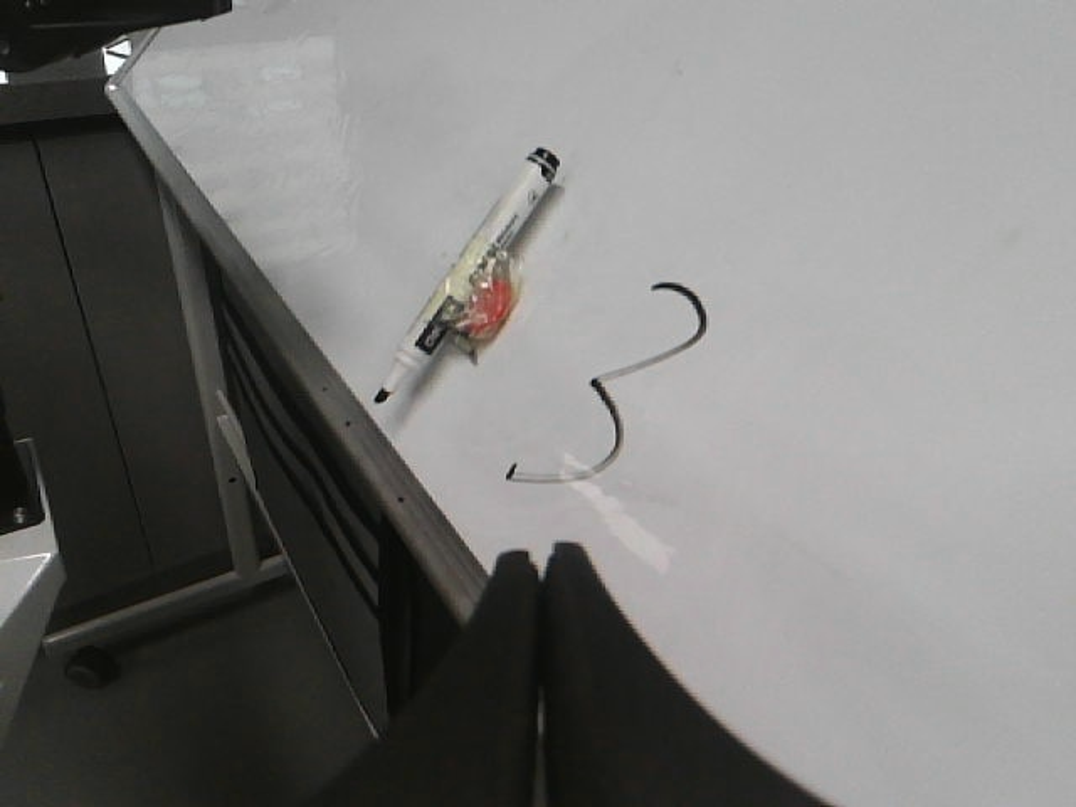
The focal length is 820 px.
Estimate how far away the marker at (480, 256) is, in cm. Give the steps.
Real size ~ 13.5 cm
Edge pixels: (379, 403), (551, 154)
Size in the image = sqrt((551 - 379)**2 + (403 - 154)**2) = 303 px
Depth = focal length * real size / size in the image = 820 * 13.5 / 303 = 36.5 cm
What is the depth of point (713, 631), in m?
0.262
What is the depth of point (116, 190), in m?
1.023
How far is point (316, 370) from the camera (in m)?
0.437
